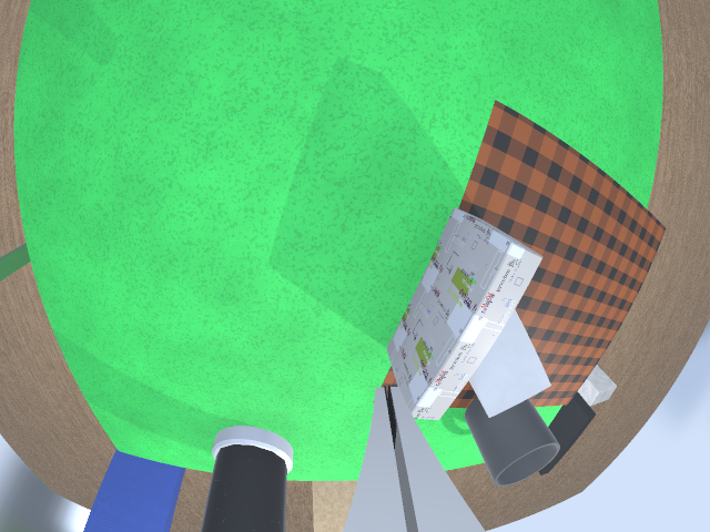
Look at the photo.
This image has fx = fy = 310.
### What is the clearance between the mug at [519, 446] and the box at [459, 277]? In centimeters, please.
11.0 centimeters.

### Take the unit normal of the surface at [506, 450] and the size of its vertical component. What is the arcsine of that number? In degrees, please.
0°.

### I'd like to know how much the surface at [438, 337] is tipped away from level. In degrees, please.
90°.

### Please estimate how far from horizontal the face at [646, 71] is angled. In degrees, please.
0°.

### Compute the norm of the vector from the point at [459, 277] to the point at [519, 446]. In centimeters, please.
18.1 centimeters.

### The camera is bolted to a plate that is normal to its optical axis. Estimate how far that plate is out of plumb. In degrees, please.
66°.

